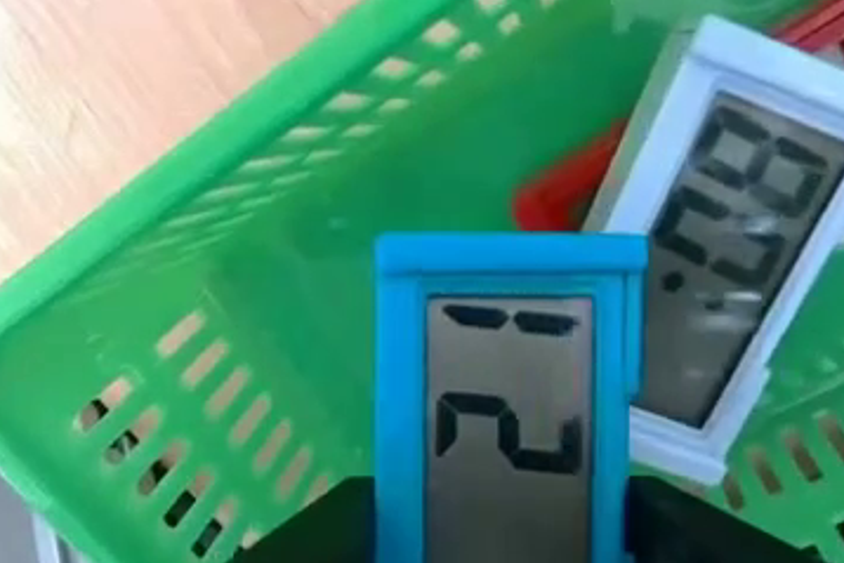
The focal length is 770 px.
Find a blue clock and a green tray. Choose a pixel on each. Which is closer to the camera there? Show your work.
Blue clock: pixel (510, 472), depth ~ 9.9 cm
Green tray: pixel (211, 396), depth ~ 14.6 cm
Comparison: 9.9 < 14.6
Answer: blue clock
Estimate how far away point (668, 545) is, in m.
0.09
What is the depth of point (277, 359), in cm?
16.1
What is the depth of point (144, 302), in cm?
13.5
